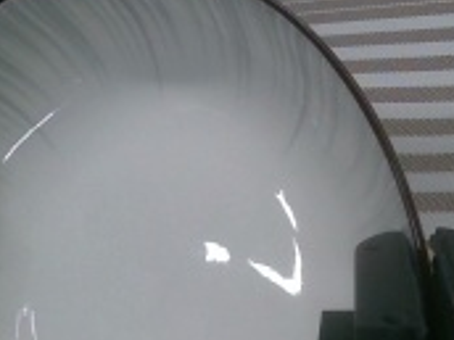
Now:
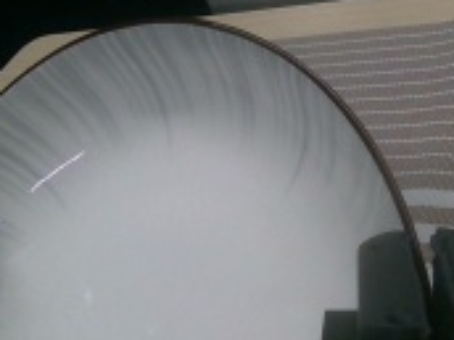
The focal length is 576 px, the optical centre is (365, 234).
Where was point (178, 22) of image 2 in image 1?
moved
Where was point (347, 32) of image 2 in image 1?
out of view
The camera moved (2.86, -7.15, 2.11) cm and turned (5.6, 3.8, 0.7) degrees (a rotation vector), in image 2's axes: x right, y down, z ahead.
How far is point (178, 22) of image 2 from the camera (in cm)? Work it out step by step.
In image 1: it moved, so can't triangulate
Depth by eye ≈ 16.4 cm
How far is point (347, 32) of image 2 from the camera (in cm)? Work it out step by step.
In image 1: out of view, so can't triangulate
Depth by eye ≈ 42.1 cm
